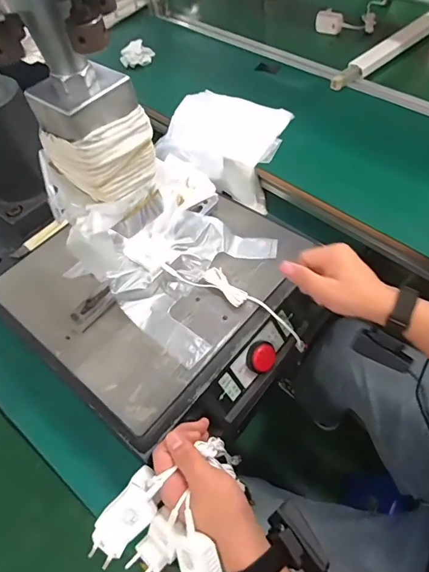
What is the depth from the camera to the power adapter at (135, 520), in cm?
41.2
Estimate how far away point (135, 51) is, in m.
0.959
